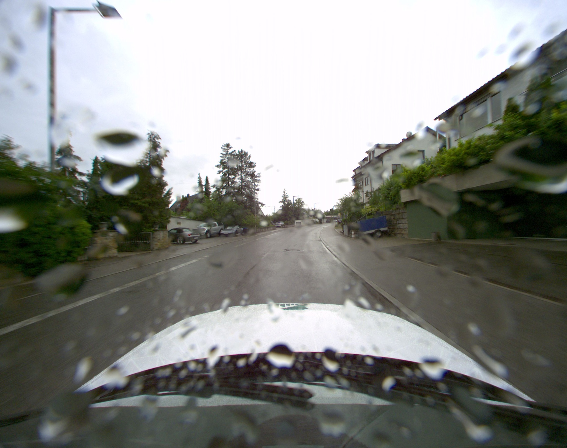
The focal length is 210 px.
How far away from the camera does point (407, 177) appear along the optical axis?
42.8 ft

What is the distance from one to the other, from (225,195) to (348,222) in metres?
20.7

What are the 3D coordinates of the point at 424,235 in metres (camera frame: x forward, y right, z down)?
(13.31, 8.61, 0.82)

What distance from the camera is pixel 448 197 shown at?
1151 cm

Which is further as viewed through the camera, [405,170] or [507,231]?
[405,170]

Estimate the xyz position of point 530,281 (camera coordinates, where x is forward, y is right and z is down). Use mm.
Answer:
(4383, 5026, 1195)

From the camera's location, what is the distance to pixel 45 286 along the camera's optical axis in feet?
17.5

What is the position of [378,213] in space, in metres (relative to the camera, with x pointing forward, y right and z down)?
(20.72, 8.86, -0.88)

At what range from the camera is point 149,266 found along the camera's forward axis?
26.0ft

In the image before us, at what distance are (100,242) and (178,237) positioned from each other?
6.48 meters

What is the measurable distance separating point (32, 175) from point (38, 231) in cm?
152

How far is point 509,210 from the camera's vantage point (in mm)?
10635

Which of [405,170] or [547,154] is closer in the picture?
[547,154]

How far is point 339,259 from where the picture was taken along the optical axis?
8.98m

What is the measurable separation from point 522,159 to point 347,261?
7.07 m

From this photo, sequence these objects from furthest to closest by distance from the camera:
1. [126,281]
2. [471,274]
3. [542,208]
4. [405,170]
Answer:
[405,170] > [542,208] > [126,281] > [471,274]

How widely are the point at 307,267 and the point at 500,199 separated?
1121cm

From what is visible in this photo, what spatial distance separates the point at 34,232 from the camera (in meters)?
5.36

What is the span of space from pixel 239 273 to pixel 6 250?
546 cm

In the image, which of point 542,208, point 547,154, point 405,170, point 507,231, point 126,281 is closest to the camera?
point 126,281

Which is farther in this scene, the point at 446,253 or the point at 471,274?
the point at 446,253

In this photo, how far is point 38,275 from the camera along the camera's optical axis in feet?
19.4

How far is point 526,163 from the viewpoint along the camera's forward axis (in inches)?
290
